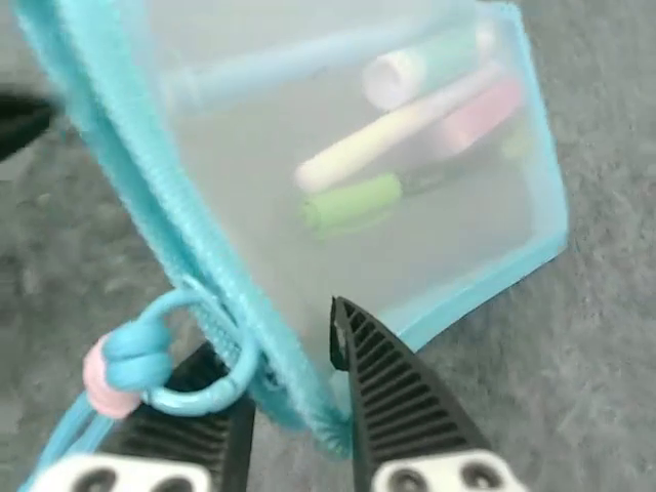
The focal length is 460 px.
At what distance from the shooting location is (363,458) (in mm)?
81

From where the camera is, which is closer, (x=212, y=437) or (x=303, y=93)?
(x=212, y=437)

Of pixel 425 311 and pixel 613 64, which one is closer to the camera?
pixel 425 311

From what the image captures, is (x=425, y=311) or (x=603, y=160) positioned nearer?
(x=425, y=311)

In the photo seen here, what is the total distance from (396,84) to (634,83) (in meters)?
0.150

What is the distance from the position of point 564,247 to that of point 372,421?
0.186 meters

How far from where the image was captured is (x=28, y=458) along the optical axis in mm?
170

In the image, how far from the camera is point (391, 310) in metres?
0.191

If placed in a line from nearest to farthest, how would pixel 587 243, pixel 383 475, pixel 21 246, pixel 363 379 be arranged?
pixel 383 475 → pixel 363 379 → pixel 21 246 → pixel 587 243

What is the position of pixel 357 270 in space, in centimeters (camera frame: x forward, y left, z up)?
(18.7, -0.8, -1.0)

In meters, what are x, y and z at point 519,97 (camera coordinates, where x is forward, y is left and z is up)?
(0.233, -0.091, 0.075)

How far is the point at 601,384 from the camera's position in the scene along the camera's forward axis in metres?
0.226

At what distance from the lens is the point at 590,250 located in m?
0.235

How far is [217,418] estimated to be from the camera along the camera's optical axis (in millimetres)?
89

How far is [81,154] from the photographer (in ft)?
0.613

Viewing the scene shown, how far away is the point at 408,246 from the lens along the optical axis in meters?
0.198

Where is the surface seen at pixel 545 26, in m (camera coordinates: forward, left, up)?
(0.249, -0.112, 0.118)

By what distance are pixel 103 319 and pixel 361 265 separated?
10.3cm

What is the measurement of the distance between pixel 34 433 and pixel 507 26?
28.3 centimetres

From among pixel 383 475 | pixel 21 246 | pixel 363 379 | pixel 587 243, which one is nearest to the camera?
pixel 383 475

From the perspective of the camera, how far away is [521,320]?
221 mm

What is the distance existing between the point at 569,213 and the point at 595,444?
0.112m

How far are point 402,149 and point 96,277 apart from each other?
0.136 metres
